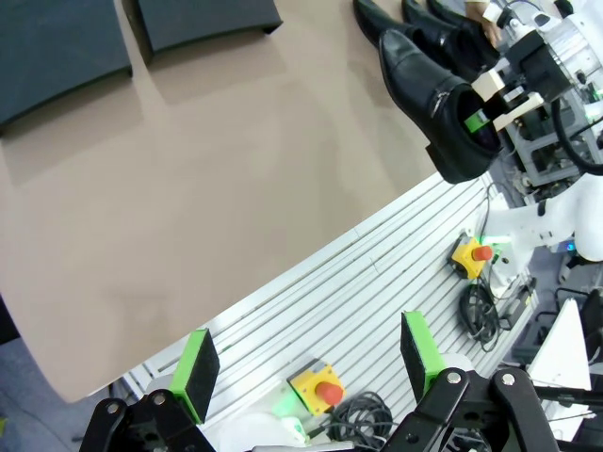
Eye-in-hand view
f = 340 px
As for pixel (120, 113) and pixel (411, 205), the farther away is pixel (411, 205).
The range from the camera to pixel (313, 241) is 51.5 centimeters.
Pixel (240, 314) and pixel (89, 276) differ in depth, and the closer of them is pixel (89, 276).
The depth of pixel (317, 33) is 58.0 centimeters.
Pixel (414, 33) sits 56.1 centimeters from the camera.
